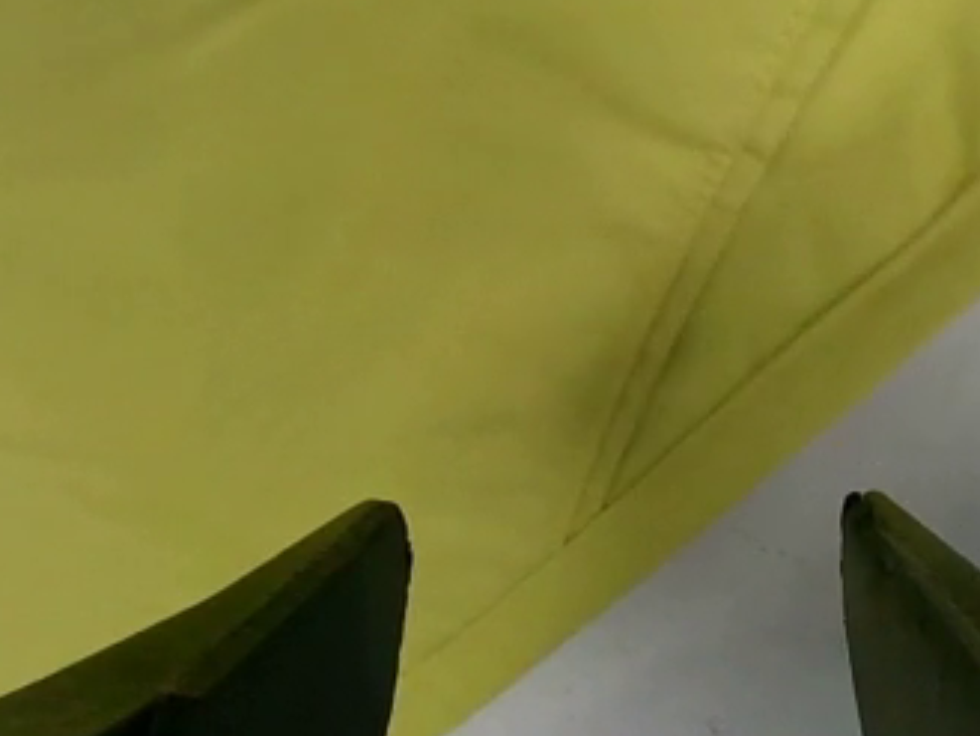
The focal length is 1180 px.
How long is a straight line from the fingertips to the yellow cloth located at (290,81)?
94 millimetres.
